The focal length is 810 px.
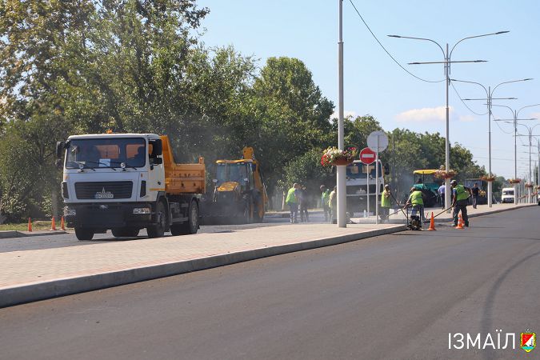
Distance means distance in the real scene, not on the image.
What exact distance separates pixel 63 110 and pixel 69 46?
24.2 feet

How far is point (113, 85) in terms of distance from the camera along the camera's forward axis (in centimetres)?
4025

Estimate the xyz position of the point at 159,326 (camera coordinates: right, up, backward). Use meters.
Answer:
(-1.08, -1.43, -7.88)

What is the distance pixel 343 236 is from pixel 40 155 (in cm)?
2954

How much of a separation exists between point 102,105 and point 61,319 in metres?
32.6

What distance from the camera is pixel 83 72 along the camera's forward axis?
3978 centimetres

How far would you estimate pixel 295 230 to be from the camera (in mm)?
24266

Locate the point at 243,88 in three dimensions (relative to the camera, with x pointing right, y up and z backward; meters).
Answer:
(-1.72, 5.95, -52.59)

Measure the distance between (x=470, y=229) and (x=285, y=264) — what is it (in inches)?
622

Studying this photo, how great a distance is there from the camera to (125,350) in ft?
22.0

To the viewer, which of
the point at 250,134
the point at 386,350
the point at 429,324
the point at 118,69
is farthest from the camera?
the point at 250,134

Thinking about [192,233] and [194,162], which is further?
[194,162]

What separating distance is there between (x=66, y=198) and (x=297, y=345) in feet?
54.6

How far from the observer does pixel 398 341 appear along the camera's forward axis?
23.4 feet

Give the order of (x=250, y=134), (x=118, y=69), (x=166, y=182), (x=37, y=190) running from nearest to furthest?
(x=166, y=182)
(x=118, y=69)
(x=37, y=190)
(x=250, y=134)

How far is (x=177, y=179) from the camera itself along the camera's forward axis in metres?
25.0

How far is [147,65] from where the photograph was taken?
40625mm

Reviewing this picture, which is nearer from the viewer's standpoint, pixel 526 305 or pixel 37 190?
pixel 526 305

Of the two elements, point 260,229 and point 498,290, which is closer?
point 498,290

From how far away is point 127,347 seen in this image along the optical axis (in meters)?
6.84

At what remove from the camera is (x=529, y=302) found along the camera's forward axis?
9625mm

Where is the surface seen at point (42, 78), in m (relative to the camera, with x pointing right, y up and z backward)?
(-12.96, 5.80, -46.00)

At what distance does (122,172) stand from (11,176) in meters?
27.0
